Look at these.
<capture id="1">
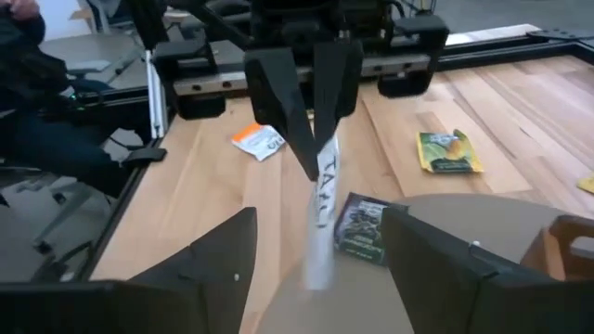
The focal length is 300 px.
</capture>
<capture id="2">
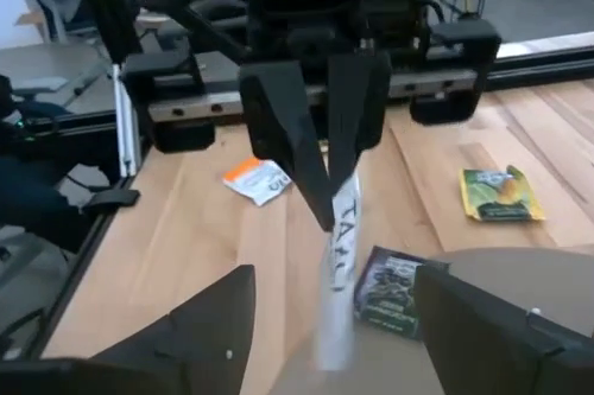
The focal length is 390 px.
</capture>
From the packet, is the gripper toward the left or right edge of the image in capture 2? Left.
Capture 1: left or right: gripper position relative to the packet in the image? Left.
